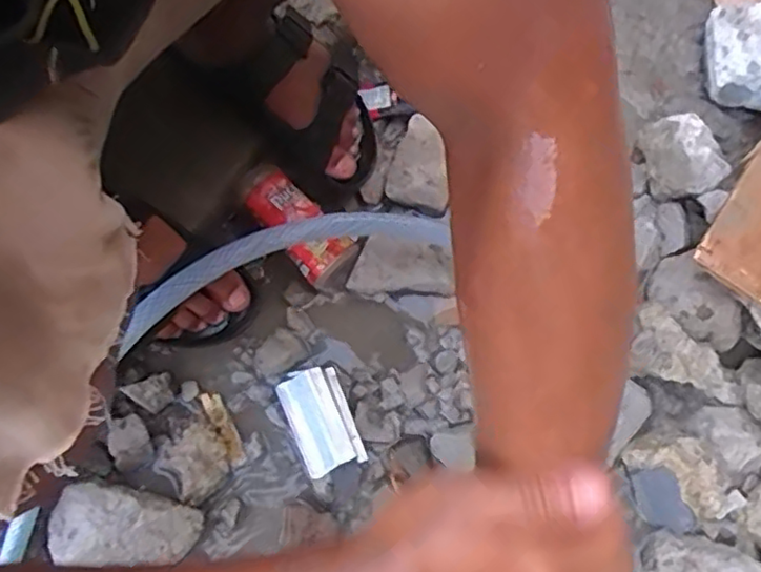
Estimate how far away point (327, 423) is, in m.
0.57
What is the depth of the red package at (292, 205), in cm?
63.0
